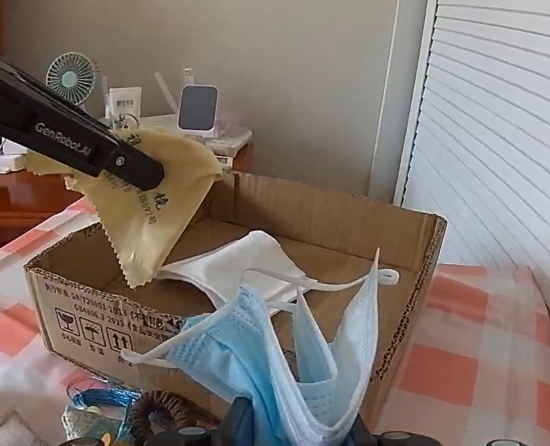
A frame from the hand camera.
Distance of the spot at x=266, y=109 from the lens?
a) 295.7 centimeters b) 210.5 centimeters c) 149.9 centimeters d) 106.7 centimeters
d) 106.7 centimeters

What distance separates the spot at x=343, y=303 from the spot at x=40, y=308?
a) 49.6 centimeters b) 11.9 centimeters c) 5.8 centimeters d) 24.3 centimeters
d) 24.3 centimeters

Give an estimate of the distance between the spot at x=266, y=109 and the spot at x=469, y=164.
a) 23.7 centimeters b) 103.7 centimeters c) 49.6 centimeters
c) 49.6 centimeters

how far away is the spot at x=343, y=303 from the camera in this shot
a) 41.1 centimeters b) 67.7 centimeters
a) 41.1 centimeters

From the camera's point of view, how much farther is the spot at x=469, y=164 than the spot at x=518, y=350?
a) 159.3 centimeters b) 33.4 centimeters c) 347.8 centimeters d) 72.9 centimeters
b) 33.4 centimeters

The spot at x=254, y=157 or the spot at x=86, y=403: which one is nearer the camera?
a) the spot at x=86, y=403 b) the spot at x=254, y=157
a) the spot at x=86, y=403

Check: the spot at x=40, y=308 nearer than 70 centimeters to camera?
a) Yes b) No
a) Yes

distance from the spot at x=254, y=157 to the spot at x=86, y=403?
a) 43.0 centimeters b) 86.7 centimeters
b) 86.7 centimeters

